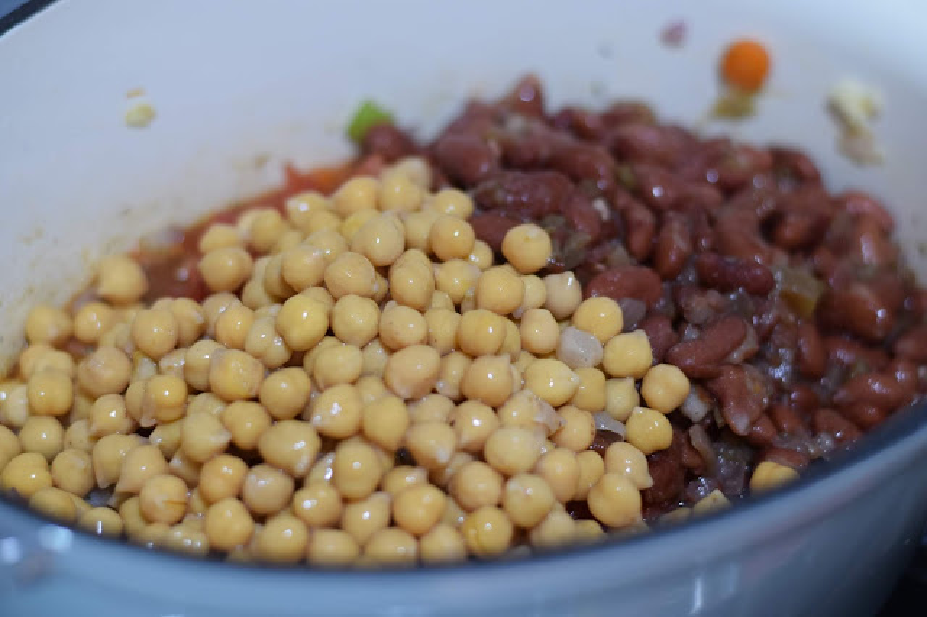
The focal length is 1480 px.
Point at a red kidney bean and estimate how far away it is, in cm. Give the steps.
Pixel: (525, 193)
Edge pixels: (474, 194), (572, 191)
Apparent size = √((572 − 474)² + (194 − 191)²) = 98 px
Actual size ≈ 2.0 cm
Depth = focal length × actual size ÷ apparent size = 1480 × 2.0 ÷ 98 = 30.2 cm
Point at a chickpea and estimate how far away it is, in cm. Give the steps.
Pixel: (513, 449)
Edge pixels: (483, 455), (542, 442)
Apparent size = √((542 − 483)² + (455 − 442)²) = 60 px
Actual size ≈ 1.1 cm
Depth = focal length × actual size ÷ apparent size = 1480 × 1.1 ÷ 60 = 27.1 cm
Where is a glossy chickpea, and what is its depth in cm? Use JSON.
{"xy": [488, 380], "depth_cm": 26.5}
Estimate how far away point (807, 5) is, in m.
0.332
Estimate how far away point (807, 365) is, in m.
0.295
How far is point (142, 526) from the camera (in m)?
0.260
